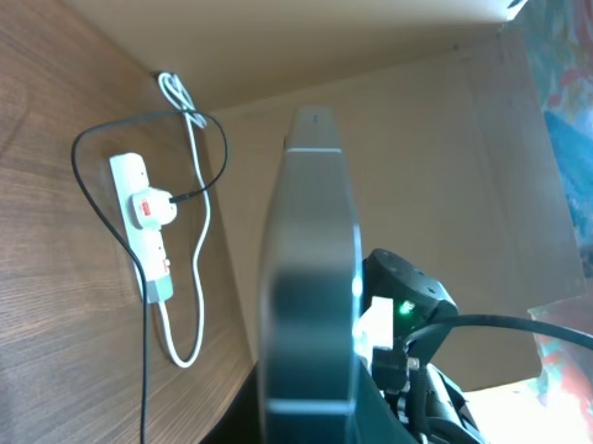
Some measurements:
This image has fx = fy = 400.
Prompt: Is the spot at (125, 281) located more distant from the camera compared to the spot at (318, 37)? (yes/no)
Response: no

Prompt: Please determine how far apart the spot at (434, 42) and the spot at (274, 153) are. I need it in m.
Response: Estimated: 0.424 m.

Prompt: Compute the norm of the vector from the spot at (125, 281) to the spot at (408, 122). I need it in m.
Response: Roughly 0.676 m.

